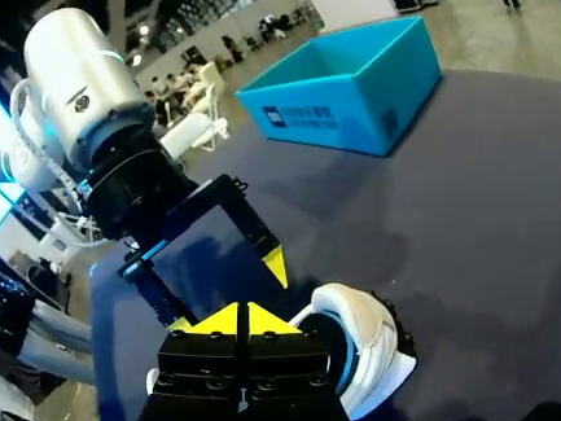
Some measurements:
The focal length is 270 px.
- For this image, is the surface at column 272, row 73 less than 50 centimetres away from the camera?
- No
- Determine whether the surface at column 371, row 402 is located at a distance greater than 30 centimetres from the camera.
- No
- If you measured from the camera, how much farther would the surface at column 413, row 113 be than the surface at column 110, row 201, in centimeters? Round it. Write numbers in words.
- Twenty-nine centimetres
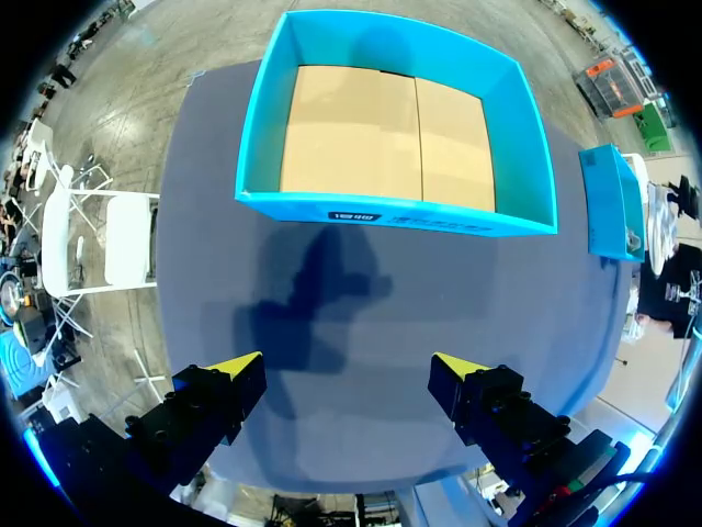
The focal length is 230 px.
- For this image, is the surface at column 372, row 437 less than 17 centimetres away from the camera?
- No
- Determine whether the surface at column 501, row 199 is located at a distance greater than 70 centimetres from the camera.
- No
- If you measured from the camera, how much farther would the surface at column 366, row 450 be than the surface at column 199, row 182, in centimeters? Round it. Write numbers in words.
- Seven centimetres
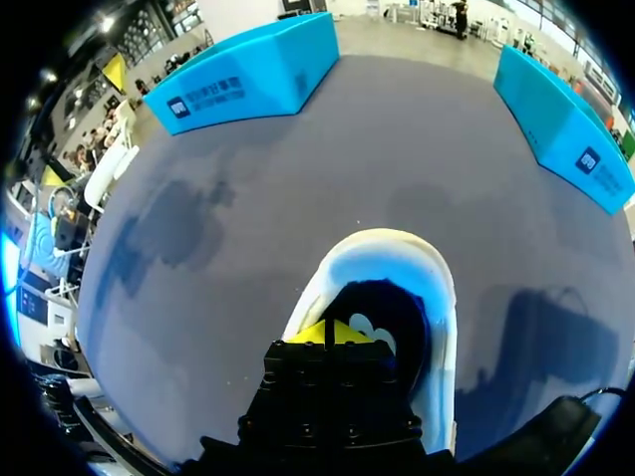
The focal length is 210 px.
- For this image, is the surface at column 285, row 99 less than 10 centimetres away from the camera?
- No
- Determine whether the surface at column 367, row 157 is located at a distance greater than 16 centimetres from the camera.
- Yes
